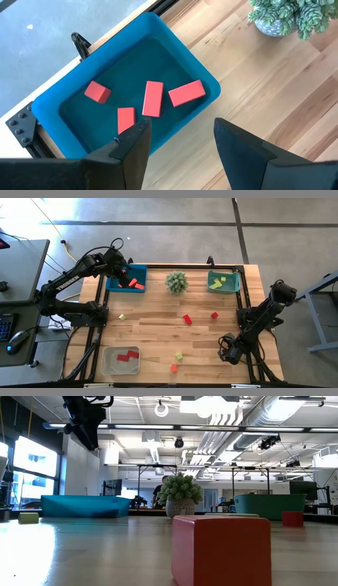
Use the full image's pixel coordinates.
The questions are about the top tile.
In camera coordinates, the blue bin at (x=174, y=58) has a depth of 13 in.
